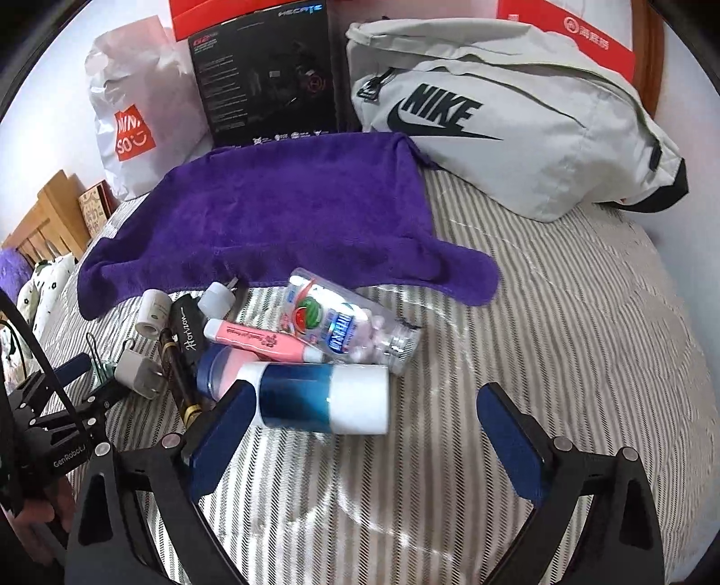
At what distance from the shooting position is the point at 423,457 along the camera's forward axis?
12.7 cm

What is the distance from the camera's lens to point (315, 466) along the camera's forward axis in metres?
0.13

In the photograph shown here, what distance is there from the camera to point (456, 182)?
0.28 metres

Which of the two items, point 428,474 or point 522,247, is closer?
point 428,474

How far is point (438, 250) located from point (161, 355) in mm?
202

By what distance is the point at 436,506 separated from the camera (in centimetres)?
11.0

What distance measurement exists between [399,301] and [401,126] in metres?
0.22

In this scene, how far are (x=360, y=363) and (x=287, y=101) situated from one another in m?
0.37

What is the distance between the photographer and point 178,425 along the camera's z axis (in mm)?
138

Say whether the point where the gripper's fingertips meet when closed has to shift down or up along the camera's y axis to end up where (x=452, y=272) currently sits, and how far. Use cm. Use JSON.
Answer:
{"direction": "up", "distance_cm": 5.8}

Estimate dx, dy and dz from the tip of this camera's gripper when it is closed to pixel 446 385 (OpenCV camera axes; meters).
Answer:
(0.045, 0.009, 0.021)

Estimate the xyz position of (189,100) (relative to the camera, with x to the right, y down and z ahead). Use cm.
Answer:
(-26.9, -31.4, 26.7)

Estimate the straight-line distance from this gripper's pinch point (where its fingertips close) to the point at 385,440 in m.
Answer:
0.04

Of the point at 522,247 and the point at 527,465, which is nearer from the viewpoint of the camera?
the point at 527,465

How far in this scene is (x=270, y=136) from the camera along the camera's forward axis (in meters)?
0.34

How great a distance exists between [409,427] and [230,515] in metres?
0.12

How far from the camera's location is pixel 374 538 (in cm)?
10.1

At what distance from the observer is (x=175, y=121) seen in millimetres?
268

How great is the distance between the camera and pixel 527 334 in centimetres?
16.6

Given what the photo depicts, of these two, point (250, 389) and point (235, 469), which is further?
point (235, 469)

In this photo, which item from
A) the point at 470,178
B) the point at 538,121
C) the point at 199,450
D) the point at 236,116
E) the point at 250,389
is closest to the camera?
the point at 199,450

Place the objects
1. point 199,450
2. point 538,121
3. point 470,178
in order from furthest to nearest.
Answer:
1. point 470,178
2. point 538,121
3. point 199,450

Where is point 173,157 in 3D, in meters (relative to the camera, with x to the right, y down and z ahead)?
(-0.302, -0.235, 0.310)

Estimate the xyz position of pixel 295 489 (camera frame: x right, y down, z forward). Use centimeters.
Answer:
(-3.6, 9.5, 11.8)

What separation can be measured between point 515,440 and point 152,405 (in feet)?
0.70

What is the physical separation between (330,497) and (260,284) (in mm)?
151

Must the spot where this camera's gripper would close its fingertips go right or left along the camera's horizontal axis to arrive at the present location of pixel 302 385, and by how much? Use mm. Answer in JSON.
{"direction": "left", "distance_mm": 30}
